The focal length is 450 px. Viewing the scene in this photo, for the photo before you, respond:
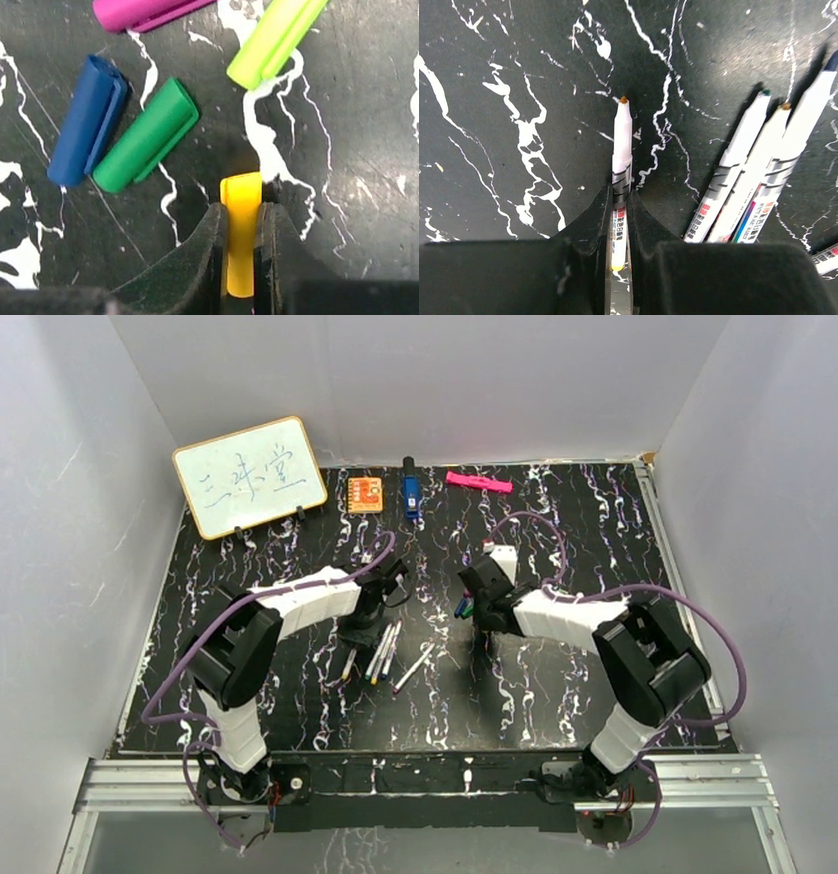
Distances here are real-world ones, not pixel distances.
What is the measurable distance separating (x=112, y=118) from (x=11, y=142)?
3.9cm

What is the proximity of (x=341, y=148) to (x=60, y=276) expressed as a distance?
0.362 ft

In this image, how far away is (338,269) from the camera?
155 mm

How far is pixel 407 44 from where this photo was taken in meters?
0.14

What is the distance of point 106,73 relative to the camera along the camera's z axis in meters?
0.14

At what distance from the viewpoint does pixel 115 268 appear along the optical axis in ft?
0.55

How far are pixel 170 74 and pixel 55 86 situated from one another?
1.50 inches

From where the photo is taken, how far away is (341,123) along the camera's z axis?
14.4cm

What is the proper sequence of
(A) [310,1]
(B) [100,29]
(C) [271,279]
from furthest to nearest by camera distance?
(B) [100,29], (A) [310,1], (C) [271,279]

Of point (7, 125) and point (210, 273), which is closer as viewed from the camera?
point (210, 273)

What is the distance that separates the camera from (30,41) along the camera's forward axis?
153 mm

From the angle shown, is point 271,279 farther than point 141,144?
No

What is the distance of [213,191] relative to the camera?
15.6cm

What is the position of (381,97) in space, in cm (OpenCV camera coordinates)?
(5.5, -2.0, 14.0)

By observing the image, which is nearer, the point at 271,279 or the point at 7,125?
the point at 271,279

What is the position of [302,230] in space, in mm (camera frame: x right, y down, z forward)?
(32, 25, 154)

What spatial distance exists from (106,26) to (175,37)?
0.068 feet

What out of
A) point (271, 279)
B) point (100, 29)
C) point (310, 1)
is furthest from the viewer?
point (100, 29)

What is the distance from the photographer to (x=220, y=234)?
0.11m

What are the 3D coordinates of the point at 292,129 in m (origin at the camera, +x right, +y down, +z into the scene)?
(0.027, -0.009, 0.147)

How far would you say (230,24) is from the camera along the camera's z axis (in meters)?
0.14

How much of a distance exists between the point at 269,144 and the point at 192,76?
33 mm
